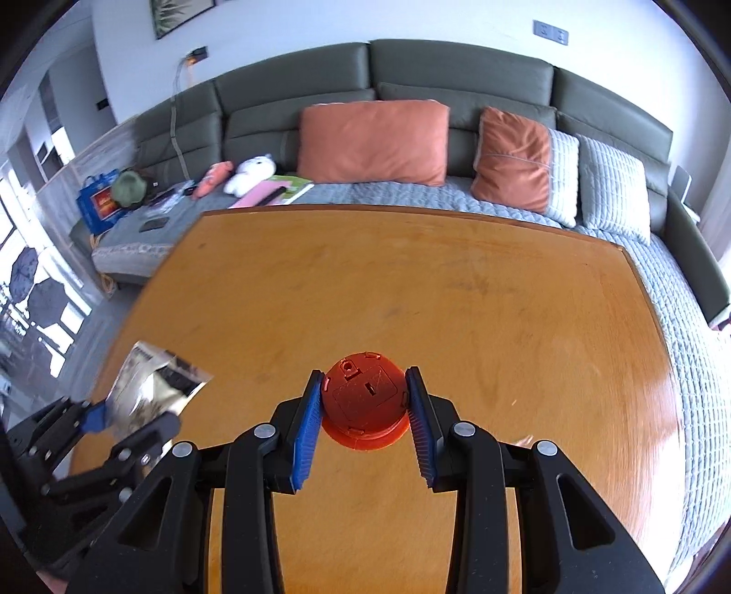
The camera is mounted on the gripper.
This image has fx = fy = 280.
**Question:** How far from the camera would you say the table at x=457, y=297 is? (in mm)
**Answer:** 275

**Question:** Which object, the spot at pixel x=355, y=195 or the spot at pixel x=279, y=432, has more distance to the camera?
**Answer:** spot at pixel x=355, y=195

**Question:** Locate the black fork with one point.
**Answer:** Not visible

